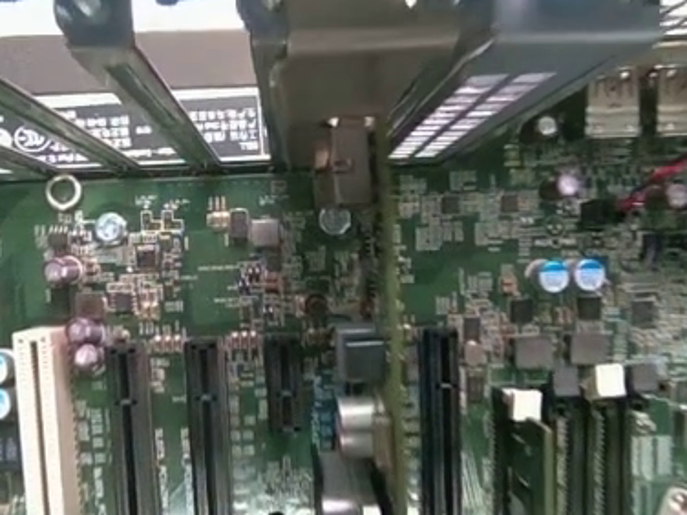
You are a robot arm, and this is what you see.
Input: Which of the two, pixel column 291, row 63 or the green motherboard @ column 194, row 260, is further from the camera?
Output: The green motherboard @ column 194, row 260 lies farther out.
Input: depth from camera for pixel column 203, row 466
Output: Pixel column 203, row 466 sits about 18.8 centimetres away.
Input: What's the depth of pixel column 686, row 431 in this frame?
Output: Its depth is about 19.2 centimetres.
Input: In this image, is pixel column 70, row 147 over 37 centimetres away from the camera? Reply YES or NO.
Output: NO
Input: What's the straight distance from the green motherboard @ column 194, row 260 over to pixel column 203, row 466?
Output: Just about 5.5 centimetres.
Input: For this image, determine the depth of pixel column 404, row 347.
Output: Looks like 19.2 centimetres.
